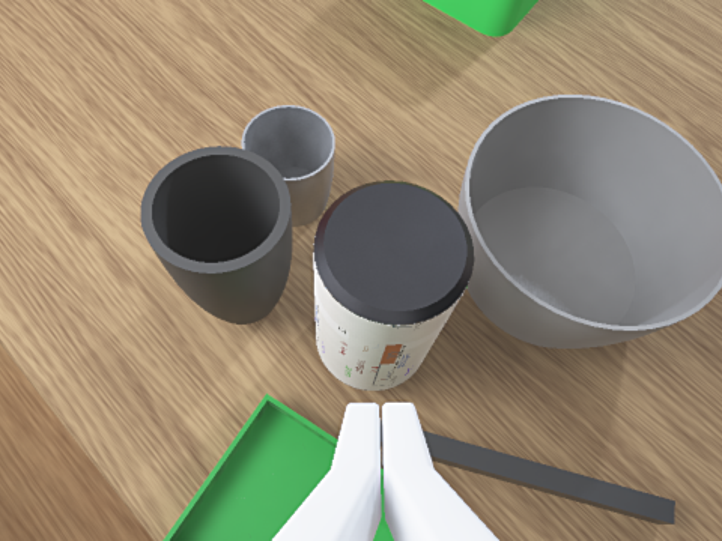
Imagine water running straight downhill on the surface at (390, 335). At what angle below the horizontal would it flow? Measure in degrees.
90
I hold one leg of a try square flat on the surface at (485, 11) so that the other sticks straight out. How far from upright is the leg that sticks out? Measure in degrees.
90
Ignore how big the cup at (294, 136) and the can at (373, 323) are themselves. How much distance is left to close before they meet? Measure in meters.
0.05
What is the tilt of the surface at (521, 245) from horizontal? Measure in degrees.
0
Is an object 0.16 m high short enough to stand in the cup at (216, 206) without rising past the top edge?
No.
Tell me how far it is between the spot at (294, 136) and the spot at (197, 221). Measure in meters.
0.09
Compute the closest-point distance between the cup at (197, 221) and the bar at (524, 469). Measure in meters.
0.09
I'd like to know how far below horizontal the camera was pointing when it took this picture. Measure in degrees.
65
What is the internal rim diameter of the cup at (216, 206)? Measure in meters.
0.06
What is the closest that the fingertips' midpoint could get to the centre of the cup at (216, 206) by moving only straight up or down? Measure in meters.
0.13
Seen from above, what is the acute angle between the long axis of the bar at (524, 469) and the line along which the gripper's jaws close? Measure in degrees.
15
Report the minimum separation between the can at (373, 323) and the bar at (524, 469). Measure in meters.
0.02
